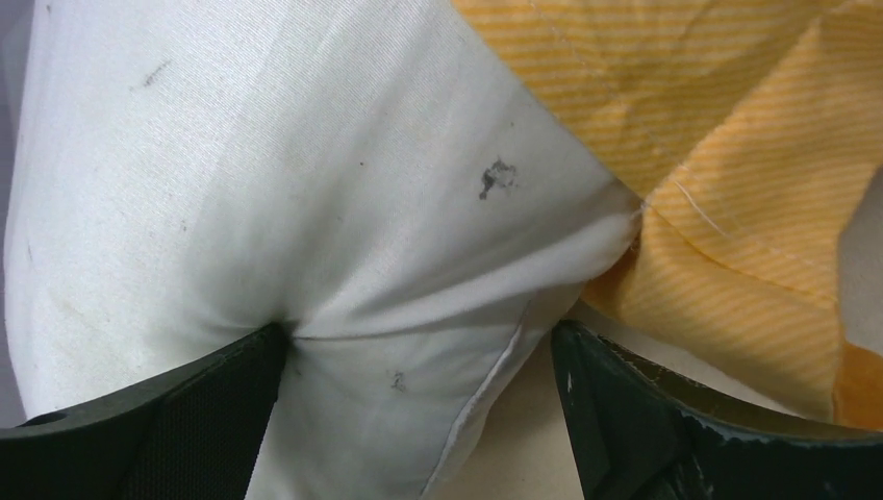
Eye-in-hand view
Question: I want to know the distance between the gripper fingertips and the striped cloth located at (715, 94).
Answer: 10 centimeters

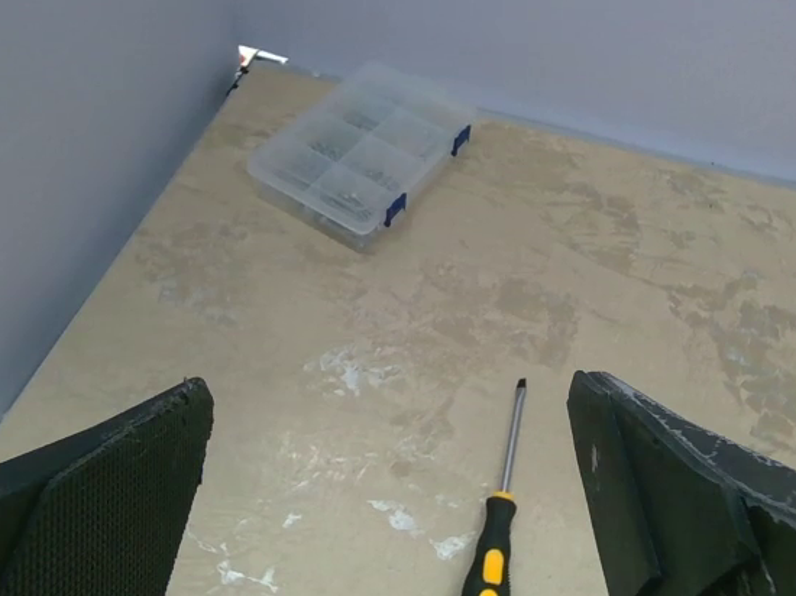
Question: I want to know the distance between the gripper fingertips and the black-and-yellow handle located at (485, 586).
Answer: 28 centimeters

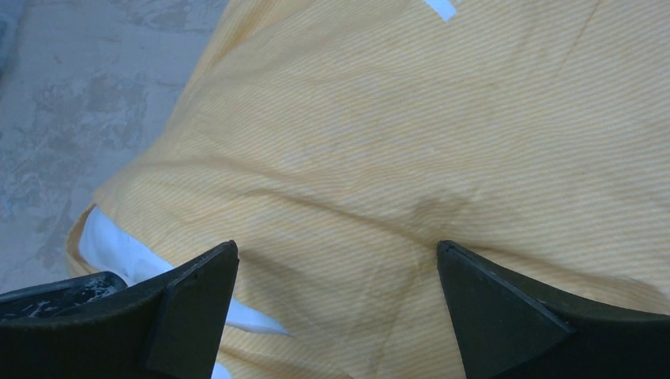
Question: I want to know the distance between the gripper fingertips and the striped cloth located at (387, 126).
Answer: 6 centimeters

